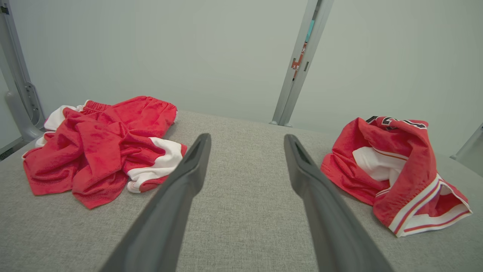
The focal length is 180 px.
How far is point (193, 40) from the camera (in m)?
0.626
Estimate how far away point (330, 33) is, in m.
0.625
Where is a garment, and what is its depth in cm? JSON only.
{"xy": [379, 163], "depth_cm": 28.2}
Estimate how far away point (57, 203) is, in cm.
19.3
